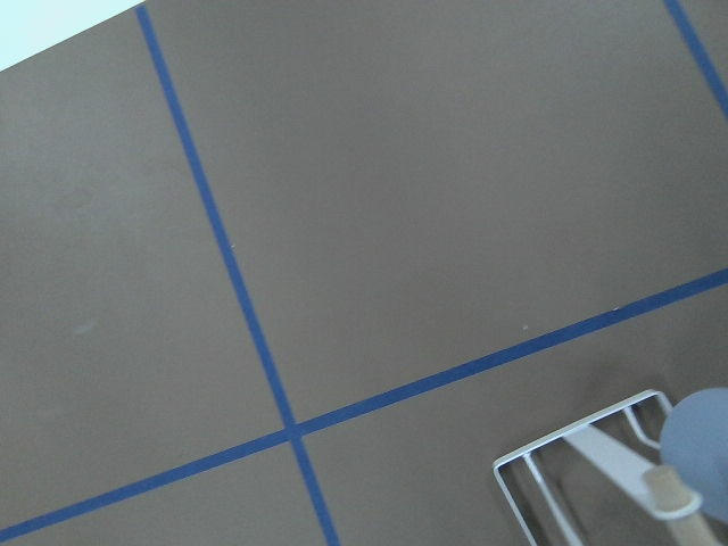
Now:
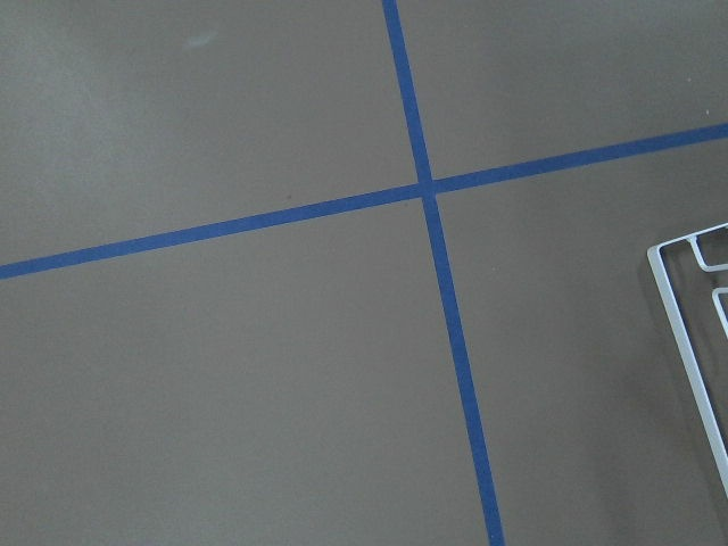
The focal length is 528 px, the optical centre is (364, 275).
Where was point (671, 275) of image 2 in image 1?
[516, 486]
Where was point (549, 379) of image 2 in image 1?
out of view
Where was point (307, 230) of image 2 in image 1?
[198, 484]
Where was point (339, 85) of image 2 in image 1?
[205, 349]
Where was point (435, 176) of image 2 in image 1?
[298, 420]
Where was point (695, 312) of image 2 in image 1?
[543, 517]
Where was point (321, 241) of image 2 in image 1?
[211, 493]
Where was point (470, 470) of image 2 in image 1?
out of view
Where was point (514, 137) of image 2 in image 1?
[360, 375]
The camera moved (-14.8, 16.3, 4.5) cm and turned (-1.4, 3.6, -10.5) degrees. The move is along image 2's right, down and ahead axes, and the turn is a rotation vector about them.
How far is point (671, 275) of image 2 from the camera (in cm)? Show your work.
In image 1: (516, 486)
Lens distortion: small
Without the rotation = (516, 486) rotated by (1.4, -3.6, 10.5) degrees = (441, 489)
Parallax in x = 441 − 671 = -230 px
Pixels from centre = 441 − 364 = 77 px
Depth = (focal length × move right − pixels from centre × move ahead) ÷ parallax = (528 × (-14.8) − 77 × 4.5) ÷ (-230) = (-7814.4 − 346.5) ÷ (-230) = -8160.9 ÷ (-230) = 35.5 cm
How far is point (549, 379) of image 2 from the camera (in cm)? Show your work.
In image 1: out of view, so can't triangulate
Estimated depth ≈ 35.7 cm
